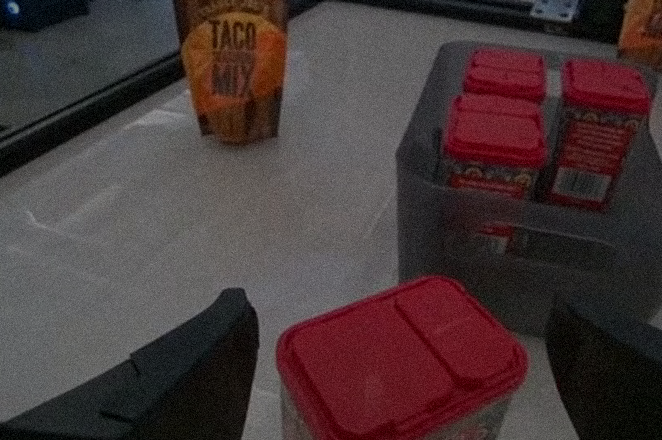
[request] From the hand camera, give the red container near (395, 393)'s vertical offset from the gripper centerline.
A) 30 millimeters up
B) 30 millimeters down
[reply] B)
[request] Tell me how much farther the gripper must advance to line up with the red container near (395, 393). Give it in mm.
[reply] 15 millimeters
